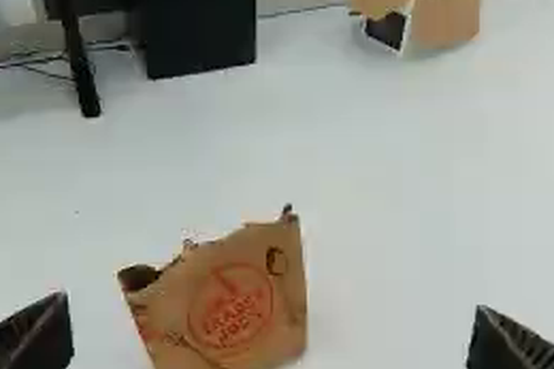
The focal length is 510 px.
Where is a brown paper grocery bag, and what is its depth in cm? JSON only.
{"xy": [218, 316], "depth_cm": 92.7}
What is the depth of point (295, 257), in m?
0.956
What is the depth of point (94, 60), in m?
2.044
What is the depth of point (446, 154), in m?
1.602
